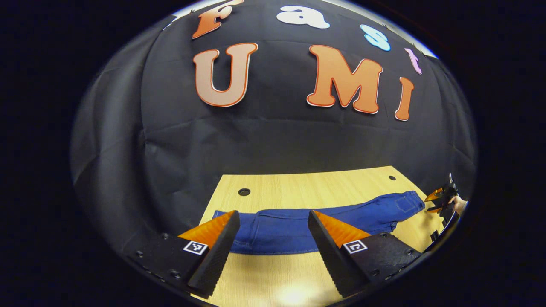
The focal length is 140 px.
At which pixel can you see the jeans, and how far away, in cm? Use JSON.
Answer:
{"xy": [298, 228], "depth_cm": 39.0}

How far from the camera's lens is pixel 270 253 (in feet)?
0.999

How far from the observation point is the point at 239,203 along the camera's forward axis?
1.744 feet

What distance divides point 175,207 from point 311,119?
94.3 centimetres

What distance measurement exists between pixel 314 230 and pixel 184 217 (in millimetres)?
896

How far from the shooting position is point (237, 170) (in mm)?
739

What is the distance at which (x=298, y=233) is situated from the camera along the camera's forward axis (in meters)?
0.371

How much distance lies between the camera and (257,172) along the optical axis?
0.755m

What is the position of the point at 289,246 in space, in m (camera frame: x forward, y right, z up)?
(0.325, 0.052, -0.310)

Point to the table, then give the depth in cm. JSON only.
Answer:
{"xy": [298, 187], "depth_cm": 63.8}

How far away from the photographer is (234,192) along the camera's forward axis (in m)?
0.602

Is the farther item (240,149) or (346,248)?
(240,149)

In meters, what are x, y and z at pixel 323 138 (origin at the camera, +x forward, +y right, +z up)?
(0.626, 0.250, 0.096)

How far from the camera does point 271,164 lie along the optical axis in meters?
0.718

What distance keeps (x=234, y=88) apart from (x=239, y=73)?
0.234 feet

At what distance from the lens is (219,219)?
0.392 ft

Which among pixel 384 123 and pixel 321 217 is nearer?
pixel 321 217

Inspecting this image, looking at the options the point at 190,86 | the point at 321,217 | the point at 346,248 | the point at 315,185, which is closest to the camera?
the point at 346,248

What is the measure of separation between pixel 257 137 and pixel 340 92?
1.440 ft

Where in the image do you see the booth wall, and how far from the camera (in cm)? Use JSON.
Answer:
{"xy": [273, 140], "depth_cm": 62.8}
